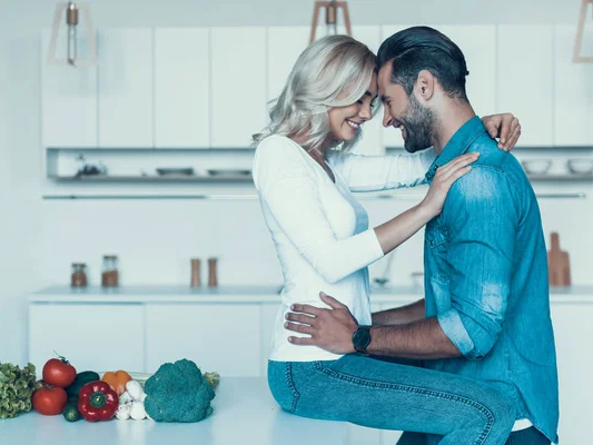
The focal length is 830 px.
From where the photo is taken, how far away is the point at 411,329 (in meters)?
2.13

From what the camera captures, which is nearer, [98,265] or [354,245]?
[354,245]

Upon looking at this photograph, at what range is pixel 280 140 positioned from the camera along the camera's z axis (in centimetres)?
225

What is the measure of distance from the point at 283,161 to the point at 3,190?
3.65 m

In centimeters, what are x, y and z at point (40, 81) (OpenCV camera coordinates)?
(-160, -88, 523)

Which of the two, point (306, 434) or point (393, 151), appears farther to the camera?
point (393, 151)

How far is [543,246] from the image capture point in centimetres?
221

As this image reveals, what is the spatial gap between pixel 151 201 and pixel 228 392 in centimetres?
290

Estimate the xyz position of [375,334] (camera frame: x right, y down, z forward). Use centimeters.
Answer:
(21, 29, 217)

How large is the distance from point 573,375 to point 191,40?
2911 mm

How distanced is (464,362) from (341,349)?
1.12 feet

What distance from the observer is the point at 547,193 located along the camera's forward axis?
5203 mm

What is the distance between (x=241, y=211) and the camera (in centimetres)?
529

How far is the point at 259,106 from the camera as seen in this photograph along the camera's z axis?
16.1ft

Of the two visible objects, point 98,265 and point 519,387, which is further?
point 98,265

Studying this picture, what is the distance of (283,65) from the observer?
488 centimetres

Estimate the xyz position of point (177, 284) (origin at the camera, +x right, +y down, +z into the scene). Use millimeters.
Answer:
(-761, 395, 5320)

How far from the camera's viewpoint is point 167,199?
5.31 m

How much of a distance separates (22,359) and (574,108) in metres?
3.76

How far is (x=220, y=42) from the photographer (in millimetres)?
4903

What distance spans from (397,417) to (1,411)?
1.08 m
